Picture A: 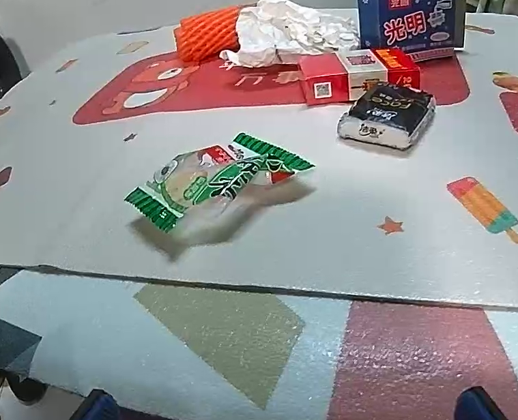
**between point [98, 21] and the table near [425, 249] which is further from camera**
Point [98, 21].

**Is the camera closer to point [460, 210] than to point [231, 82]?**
Yes.

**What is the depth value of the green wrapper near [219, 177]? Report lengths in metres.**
~0.214 meters.

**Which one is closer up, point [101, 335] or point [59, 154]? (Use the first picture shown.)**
Point [101, 335].

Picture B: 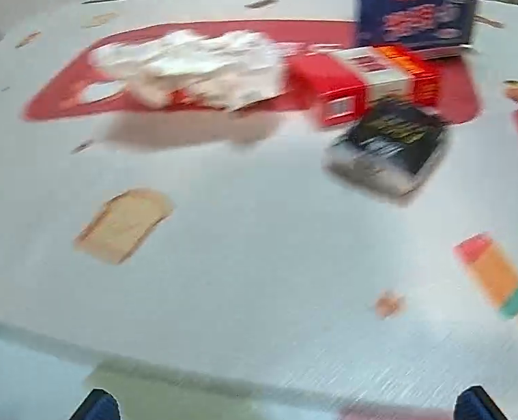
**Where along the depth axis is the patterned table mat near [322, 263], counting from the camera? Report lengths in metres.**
~0.182 meters.

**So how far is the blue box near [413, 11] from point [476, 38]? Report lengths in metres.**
~0.121 meters.

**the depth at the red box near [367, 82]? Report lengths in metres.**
~0.242 meters.

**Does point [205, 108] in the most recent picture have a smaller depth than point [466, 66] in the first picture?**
Yes.

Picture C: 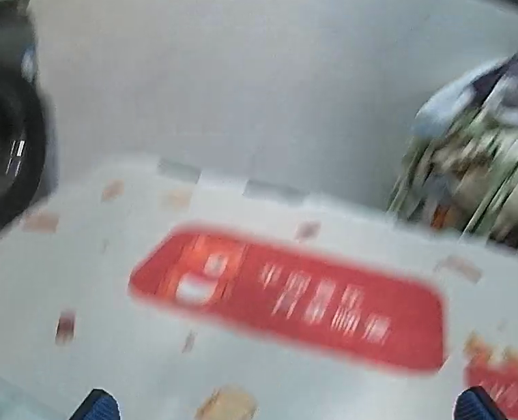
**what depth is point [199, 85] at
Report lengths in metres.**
~1.304 meters.

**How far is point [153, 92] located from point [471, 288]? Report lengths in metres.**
~1.136 meters.

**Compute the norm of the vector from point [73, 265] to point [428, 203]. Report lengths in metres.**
~0.939 meters.

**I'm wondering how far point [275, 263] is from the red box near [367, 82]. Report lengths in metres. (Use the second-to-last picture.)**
~0.130 meters.

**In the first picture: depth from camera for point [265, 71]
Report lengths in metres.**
~0.392 meters.

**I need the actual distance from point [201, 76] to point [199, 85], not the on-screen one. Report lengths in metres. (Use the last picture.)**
~0.033 meters.

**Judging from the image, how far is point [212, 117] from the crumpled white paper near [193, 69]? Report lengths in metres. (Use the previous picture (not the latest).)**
~0.046 meters.

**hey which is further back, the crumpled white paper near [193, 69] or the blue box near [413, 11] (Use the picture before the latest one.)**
The blue box.

